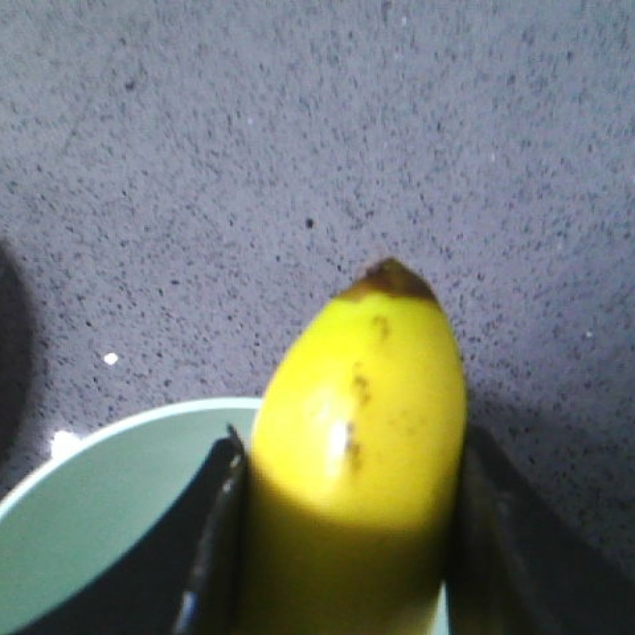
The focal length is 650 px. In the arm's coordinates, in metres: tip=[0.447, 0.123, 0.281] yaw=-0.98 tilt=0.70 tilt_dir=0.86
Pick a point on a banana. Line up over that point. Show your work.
Banana: at (360, 423)
Spot straight below the gripper: (329, 479)
Error right in the picture ≈ 0.011 m
Error up in the picture ≈ 0.006 m
Picture right, in the arm's axes = (cos(yaw), sin(yaw)) = (cos(-0.98), sin(-0.98)) = (0.557, -0.830)
Picture up, in the arm's axes = (-sin(yaw), cos(yaw)) = (0.830, 0.557)
Move = error right × picture right + error up × picture up = 0.011 × (0.557, -0.830) + 0.006 × (0.830, 0.557) = (0.011, -0.006) m
Goal = tip + move = (0.447, 0.123) + (0.011, -0.006) = (0.458, 0.117) m
Length of the move = √(0.011² + (-0.006)²) = 0.013 m
Already lined up (within 0.02 m)? 0.013 < 0.02, so yes
